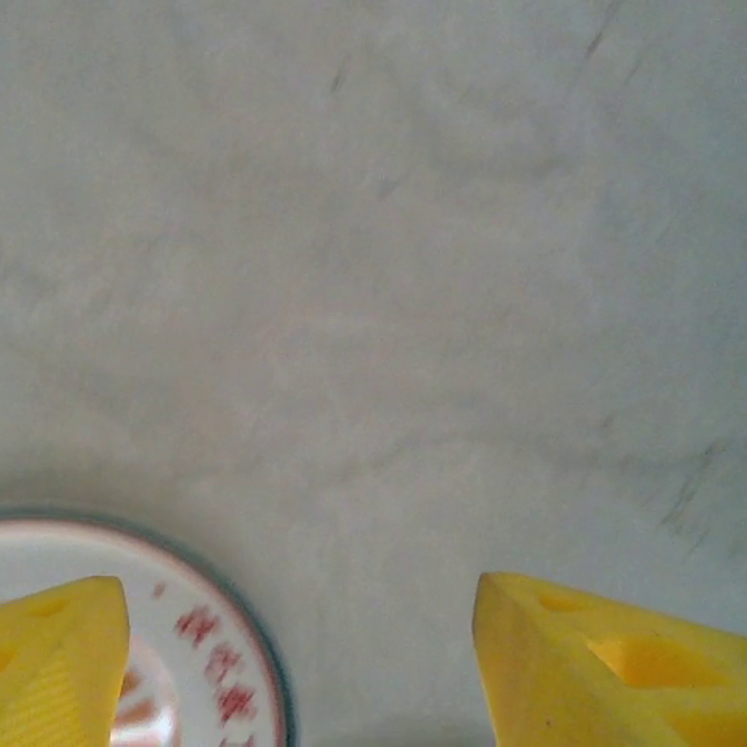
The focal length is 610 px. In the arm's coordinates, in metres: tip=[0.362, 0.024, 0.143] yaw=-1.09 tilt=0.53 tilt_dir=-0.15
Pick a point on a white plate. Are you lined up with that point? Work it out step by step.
White plate: pixel (204, 685)
Where the gripper would land: (179, 468)
Error right in the picture ≈ 0.006 m
Error up in the picture ≈ -0.077 m
Picture right, in the arm's axes = (cos(yaw), sin(yaw)) = (cos(-1.09), sin(-1.09)) = (0.462, -0.887)
Picture up, in the arm's axes = (-sin(yaw), cos(yaw)) = (0.887, 0.462)
Move = error right * picture right + error up * picture up = 0.006 * (0.462, -0.887) + (-0.077) * (0.887, 0.462) = (-0.066, -0.041) m
Goal = tip + move = (0.362, 0.024) + (-0.066, -0.041) = (0.296, -0.017) m
Distance to move = sqrt((-0.066)^2 + (-0.041)^2) = 0.078 m
Lined up (within 0.02 m)? 0.078 >= 0.02, so no
